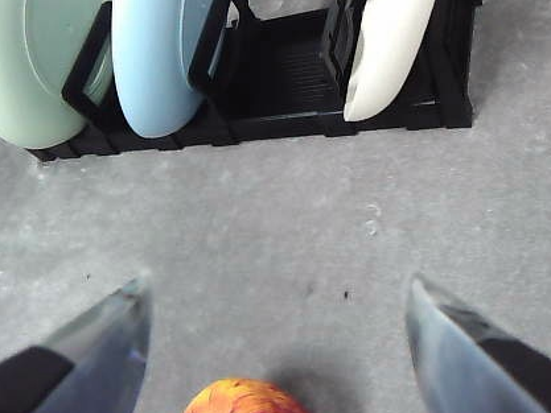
Question: Of pixel (77, 173) and pixel (436, 335), which is a longer way from the camera?
Answer: Farther: pixel (77, 173)

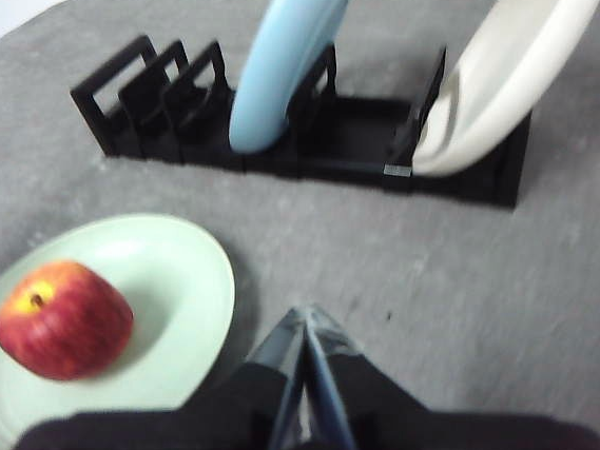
Question: Of pixel (192, 83) and pixel (411, 118), which is a longer way from the camera?
Answer: Farther: pixel (192, 83)

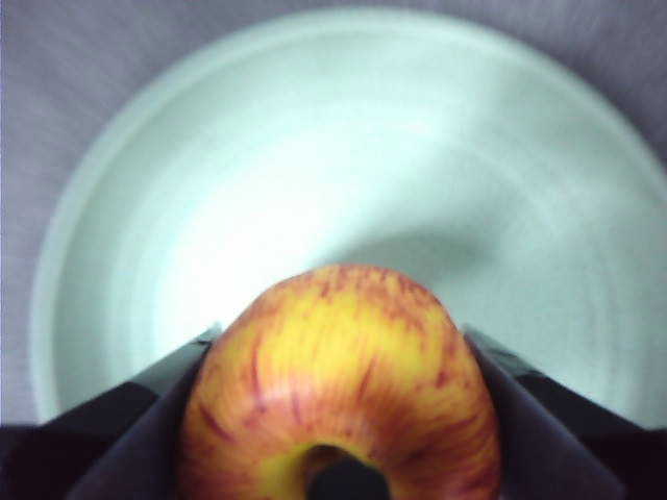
Question: Of pixel (322, 299) and pixel (180, 150), which is a longer way from the camera?
Answer: Farther: pixel (180, 150)

